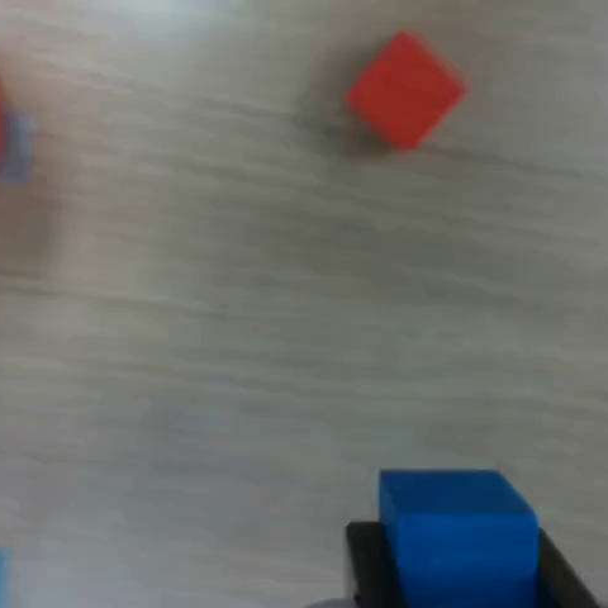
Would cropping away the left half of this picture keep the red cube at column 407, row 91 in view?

yes

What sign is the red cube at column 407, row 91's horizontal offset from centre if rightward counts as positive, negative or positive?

positive

